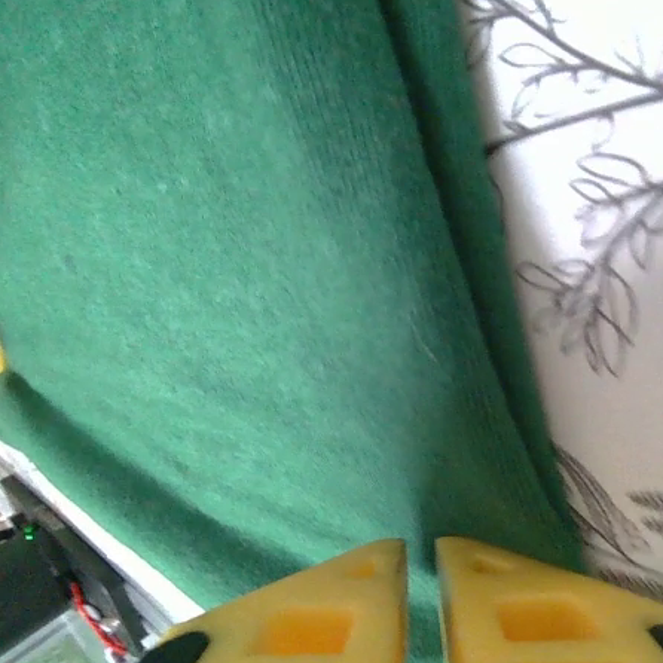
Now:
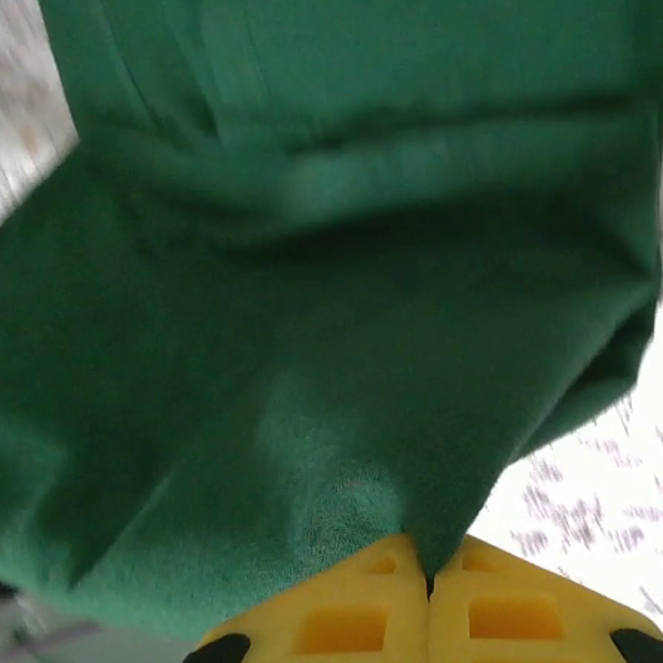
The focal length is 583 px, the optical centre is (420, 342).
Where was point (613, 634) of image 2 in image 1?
on the gripper
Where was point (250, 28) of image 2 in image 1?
out of view
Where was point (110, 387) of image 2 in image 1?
out of view
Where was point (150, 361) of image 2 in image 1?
out of view
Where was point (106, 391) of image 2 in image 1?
out of view
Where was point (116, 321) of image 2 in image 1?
out of view
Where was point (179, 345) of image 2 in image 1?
out of view
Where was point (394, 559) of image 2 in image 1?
on the gripper
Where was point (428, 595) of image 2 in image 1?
on the gripper
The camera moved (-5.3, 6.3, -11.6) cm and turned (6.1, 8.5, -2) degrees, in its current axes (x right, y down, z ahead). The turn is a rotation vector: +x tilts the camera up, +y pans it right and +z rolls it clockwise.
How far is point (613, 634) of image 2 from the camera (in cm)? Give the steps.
Same point in image 1: it moves with the camera, so can't triangulate
Depth ≈ 6.1 cm
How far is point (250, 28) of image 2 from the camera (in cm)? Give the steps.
Same point in image 1: out of view, so can't triangulate
Depth ≈ 22.5 cm
